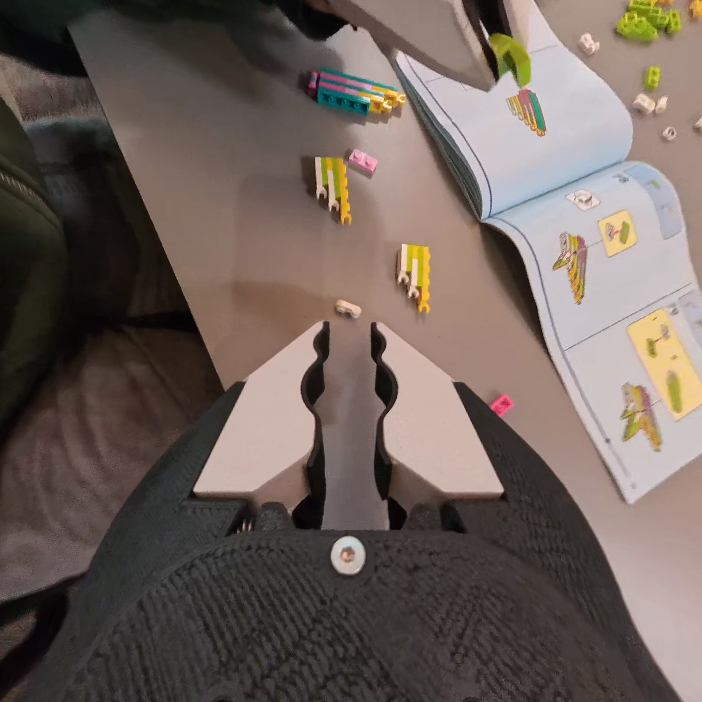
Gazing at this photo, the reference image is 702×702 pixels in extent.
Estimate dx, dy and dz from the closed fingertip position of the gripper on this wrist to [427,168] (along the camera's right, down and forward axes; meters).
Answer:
(0.049, -0.103, 0.034)

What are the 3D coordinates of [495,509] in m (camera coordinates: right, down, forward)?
(0.030, 0.032, 0.060)

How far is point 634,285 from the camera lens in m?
0.191

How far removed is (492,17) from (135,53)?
20.0 centimetres

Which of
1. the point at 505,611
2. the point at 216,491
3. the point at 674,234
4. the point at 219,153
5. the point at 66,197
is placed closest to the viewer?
the point at 505,611

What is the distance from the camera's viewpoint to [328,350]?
12.1 centimetres

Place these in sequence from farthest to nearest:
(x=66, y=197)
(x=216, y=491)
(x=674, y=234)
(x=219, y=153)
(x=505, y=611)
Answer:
(x=66, y=197) → (x=674, y=234) → (x=219, y=153) → (x=216, y=491) → (x=505, y=611)

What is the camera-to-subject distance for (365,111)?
0.185 meters

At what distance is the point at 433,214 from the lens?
18.4 cm

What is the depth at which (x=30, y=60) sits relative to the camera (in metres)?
0.197

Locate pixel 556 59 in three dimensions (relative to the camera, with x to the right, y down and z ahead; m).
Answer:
(0.143, -0.204, 0.206)

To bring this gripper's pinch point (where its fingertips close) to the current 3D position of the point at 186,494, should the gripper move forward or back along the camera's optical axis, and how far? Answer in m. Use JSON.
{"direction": "back", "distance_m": 0.090}

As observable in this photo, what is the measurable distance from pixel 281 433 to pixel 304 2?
16.2 cm

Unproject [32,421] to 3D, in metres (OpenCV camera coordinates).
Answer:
(-0.226, 0.050, 0.209)

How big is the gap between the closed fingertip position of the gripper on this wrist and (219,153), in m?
0.126

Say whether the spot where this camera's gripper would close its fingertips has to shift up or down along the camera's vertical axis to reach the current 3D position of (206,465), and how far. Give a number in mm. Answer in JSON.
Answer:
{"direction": "down", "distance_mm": 41}

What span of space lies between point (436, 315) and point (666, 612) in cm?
21.4

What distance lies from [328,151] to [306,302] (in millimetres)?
96

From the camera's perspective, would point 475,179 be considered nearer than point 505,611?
No

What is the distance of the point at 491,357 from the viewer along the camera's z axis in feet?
0.576

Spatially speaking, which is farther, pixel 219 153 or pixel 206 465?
pixel 219 153

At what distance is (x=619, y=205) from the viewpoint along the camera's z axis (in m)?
0.185

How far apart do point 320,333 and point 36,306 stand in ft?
0.664

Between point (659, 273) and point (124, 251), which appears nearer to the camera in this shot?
point (659, 273)

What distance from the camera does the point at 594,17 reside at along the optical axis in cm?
22.5

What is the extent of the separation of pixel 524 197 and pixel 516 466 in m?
0.189

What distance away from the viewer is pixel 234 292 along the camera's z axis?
0.160 meters
